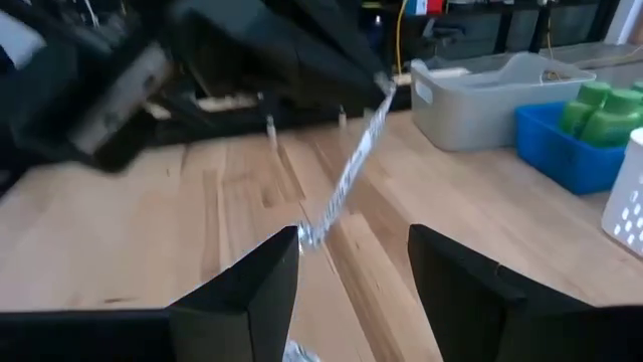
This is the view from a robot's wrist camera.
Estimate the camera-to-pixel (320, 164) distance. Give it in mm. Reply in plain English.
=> Measured from the camera, pixel (320, 164) is 396 mm away.
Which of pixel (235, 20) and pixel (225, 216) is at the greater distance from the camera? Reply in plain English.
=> Checking pixel (235, 20) against pixel (225, 216), the farther from the camera turns out to be pixel (225, 216).
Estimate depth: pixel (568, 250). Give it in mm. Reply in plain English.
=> Pixel (568, 250) has a depth from the camera of 264 mm.
